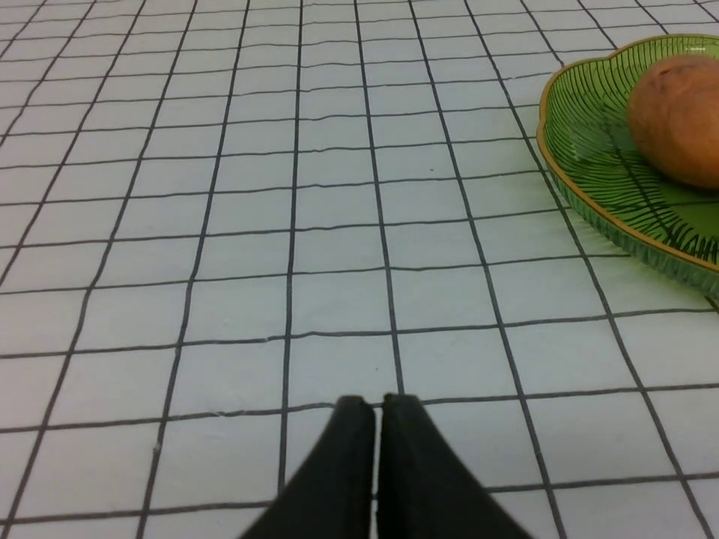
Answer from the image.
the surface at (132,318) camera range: 31.2 centimeters.
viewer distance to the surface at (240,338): 29.9 centimeters.
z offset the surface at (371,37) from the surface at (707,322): 22.9 centimeters.
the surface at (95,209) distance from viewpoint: 37.6 centimeters.
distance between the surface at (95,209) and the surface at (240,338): 13.7 centimeters.
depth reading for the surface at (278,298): 31.8 centimeters.
